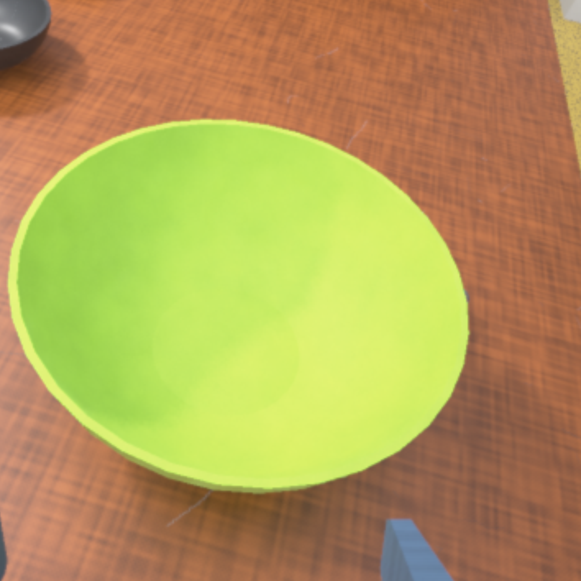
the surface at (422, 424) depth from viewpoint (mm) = 205
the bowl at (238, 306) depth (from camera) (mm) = 304
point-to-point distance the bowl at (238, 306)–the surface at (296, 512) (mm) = 112
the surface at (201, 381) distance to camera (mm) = 271
